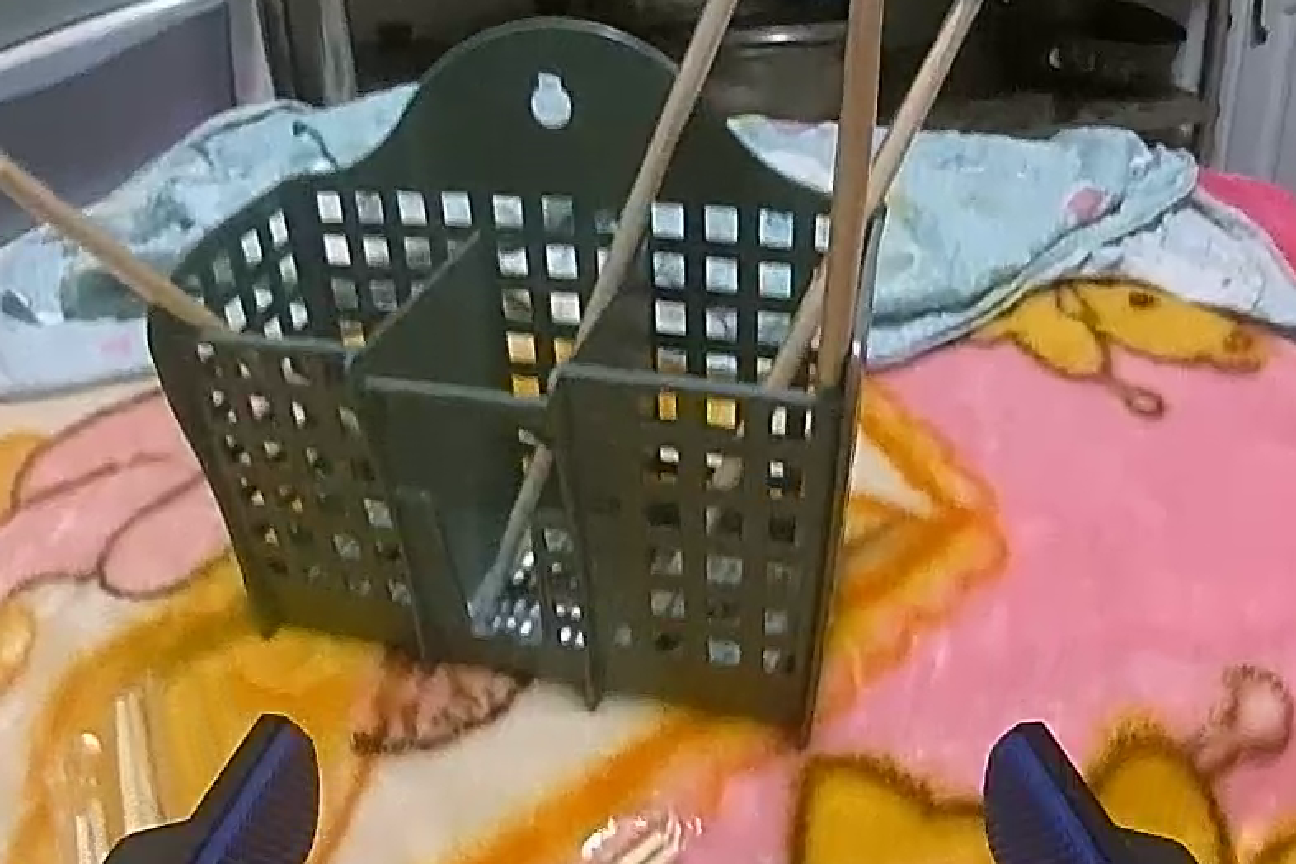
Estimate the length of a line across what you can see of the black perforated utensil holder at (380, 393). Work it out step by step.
True span ≈ 17.6 cm
Edge pixels: (462, 662), (552, 20)
Span in the image = √((552 − 462)² + (662 − 20)²) = 648 px
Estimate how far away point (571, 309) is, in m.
0.288
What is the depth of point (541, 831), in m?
0.239
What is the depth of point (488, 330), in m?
0.283
